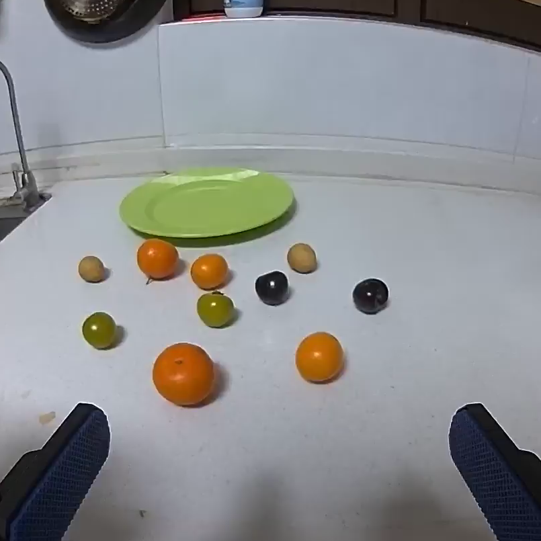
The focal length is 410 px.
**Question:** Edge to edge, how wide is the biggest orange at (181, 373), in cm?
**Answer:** 4.0

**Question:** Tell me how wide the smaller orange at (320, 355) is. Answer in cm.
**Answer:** 3.2

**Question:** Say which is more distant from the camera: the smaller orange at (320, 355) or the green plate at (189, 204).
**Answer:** green plate

